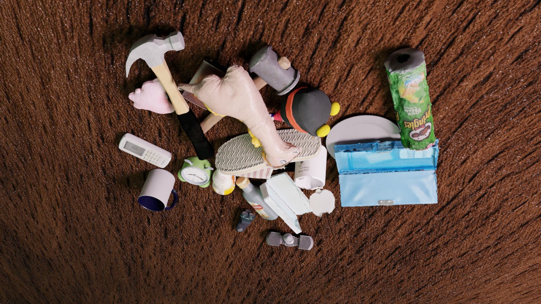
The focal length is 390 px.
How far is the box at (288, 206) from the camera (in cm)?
110.5
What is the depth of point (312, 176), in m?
0.897
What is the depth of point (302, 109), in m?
0.775
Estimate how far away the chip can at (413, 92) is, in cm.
77.5
